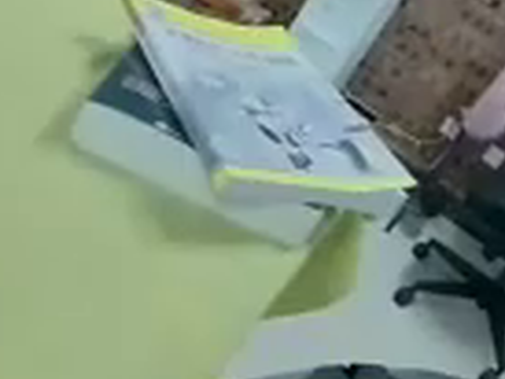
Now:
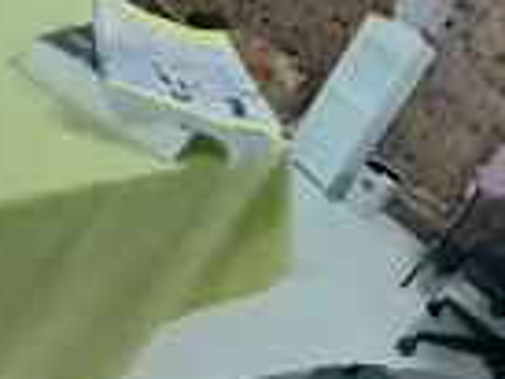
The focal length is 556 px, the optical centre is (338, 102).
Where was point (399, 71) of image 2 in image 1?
[374, 7]
